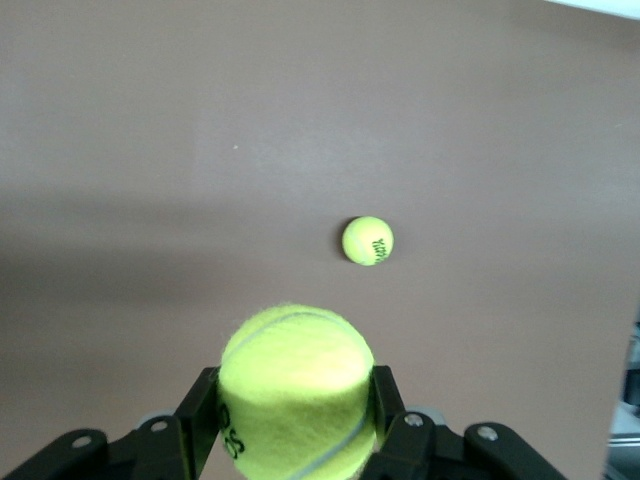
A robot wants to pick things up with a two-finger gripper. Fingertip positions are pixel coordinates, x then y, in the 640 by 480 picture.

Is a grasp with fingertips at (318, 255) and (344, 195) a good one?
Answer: No

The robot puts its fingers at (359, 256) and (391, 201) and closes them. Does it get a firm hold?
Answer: No

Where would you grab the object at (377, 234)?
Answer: [[352, 268], [380, 211]]

